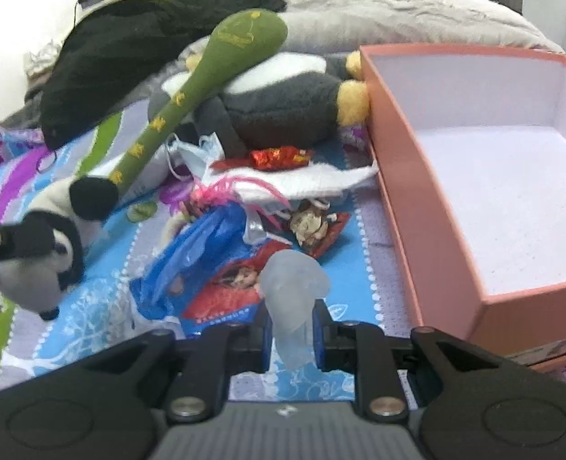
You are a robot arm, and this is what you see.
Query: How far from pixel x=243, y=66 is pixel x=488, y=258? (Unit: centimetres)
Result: The distance is about 33.4 centimetres.
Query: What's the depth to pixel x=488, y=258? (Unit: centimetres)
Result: I'd say 25.3 centimetres.
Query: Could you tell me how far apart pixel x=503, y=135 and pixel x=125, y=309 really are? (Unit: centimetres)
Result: About 48.9 centimetres apart.
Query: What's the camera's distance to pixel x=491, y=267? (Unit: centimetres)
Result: Around 24.6 centimetres.
